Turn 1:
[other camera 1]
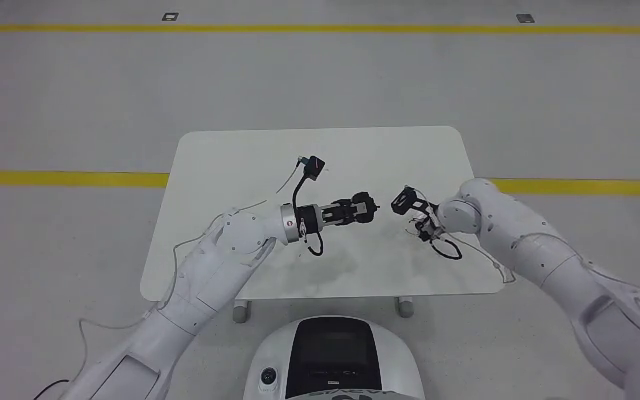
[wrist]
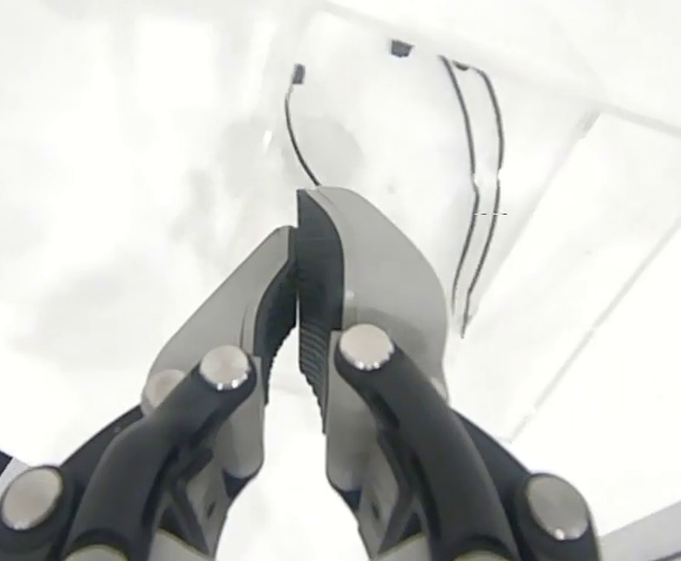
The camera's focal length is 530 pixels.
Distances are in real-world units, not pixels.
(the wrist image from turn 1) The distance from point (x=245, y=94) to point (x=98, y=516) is 4.3 inches.
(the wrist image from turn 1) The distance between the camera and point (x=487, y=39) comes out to 5.4 inches.
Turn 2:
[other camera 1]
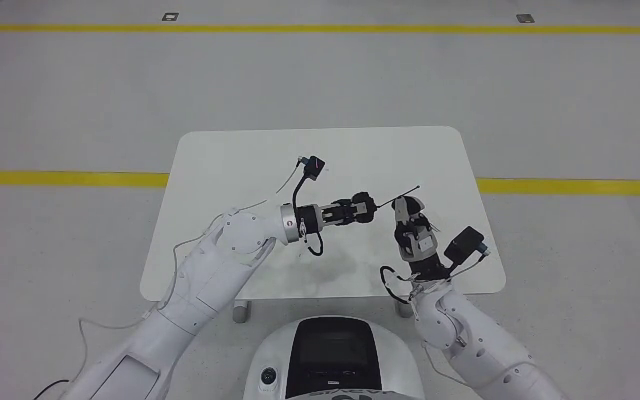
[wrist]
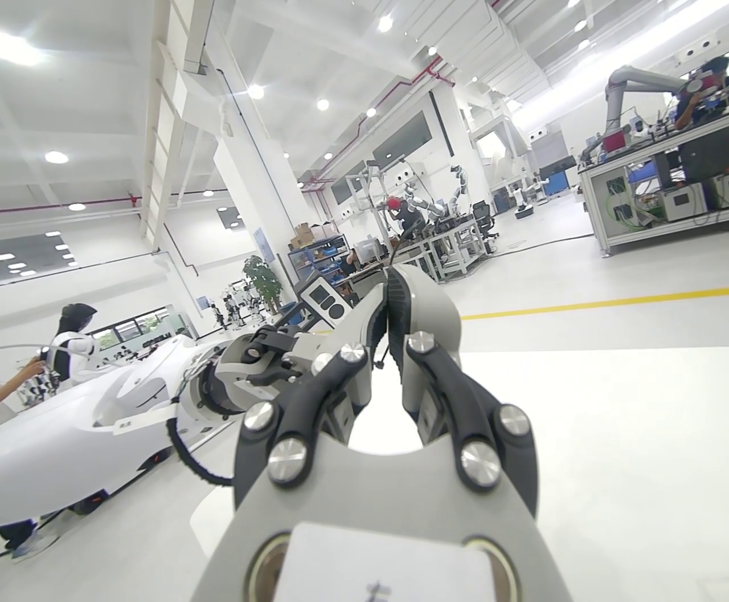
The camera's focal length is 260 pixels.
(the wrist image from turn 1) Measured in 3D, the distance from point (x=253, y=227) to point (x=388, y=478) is 3.9 inches.
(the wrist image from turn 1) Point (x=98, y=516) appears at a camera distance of 2.6 inches.
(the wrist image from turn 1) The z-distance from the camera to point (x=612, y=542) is 59.1 inches.
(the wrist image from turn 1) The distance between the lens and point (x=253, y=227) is 6.4 inches.
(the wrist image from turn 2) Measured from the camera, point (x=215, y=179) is 258.7 inches away.
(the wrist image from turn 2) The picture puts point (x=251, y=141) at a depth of 155.8 inches.
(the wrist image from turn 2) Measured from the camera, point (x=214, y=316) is 259.3 inches away.
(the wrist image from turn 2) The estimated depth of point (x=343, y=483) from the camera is 2.6 inches.
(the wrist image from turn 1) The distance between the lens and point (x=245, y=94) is 5.4 inches.
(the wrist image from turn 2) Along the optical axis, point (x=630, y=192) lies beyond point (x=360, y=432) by 75.8 inches.
